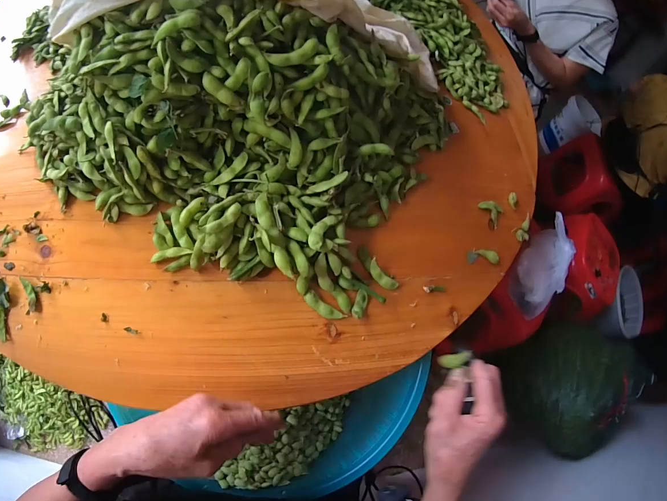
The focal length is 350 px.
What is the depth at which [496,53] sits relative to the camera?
616mm

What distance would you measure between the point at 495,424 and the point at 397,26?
521 millimetres

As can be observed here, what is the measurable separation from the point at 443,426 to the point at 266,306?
21.1 centimetres

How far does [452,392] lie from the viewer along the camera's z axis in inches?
11.77

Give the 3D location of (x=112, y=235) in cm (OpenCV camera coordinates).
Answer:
(-23.2, -1.5, 31.9)

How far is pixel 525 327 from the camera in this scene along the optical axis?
0.796 m

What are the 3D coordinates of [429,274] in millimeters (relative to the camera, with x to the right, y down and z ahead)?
(116, 28, 410)

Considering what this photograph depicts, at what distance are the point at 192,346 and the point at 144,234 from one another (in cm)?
12.8

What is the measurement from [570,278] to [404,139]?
3.037 ft

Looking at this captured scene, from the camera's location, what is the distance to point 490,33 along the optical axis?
63.4 centimetres

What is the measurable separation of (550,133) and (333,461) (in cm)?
199.9

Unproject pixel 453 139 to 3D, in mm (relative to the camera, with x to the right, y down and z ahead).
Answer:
(184, -158, 483)

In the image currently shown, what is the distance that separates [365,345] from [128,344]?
24.5 cm

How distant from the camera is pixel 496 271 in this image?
0.443m

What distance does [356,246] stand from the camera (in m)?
0.392

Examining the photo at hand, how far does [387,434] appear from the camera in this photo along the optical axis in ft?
1.262

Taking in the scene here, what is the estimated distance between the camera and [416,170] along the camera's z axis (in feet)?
1.431

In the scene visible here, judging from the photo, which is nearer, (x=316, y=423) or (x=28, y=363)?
(x=28, y=363)

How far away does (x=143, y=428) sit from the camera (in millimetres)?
223
